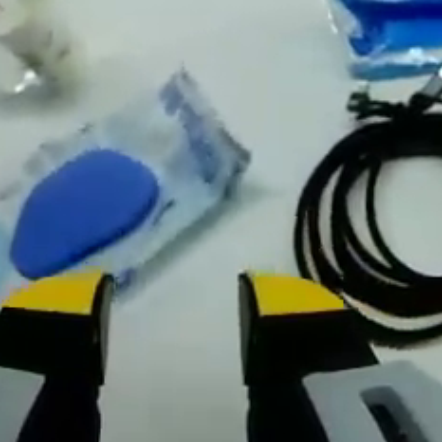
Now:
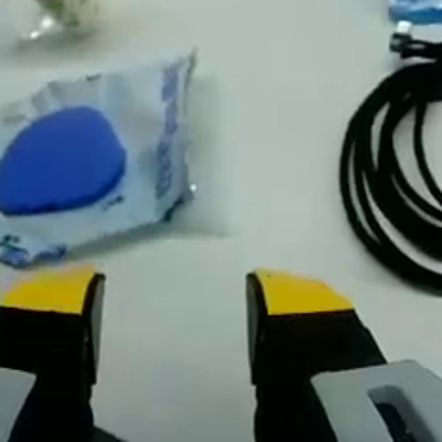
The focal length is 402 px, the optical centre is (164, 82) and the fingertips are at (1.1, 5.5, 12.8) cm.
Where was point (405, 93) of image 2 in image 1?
[360, 154]
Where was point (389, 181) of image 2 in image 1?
[342, 242]
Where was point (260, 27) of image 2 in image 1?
[227, 86]
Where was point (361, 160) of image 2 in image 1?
[315, 222]
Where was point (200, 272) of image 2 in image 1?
[189, 311]
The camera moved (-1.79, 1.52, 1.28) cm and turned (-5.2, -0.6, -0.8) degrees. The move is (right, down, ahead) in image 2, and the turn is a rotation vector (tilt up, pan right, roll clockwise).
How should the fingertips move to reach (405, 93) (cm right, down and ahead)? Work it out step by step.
In image 1: (360, 154)
Lens distortion: too large to triangulate
Depth ≈ 17.1 cm
Right of the camera ≈ 11.7 cm
Down from the camera ≈ 0.6 cm
From the fingertips = (right, down, depth) - fingertips = (11.7, 0.6, 17.1) - (1.1, 5.5, 12.8) = (10.6, -4.9, 4.3) cm
Would closing now pinch that exact spot? no
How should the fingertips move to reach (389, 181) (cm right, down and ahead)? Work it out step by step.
In image 1: (342, 242)
Lens distortion: too large to triangulate
Depth ≈ 15.2 cm
Right of the camera ≈ 9.8 cm
Down from the camera ≈ 4.3 cm
From the fingertips = (right, down, depth) - fingertips = (9.8, 4.3, 15.2) - (1.1, 5.5, 12.8) = (8.7, -1.2, 2.4) cm
Would closing now pinch that exact spot? no
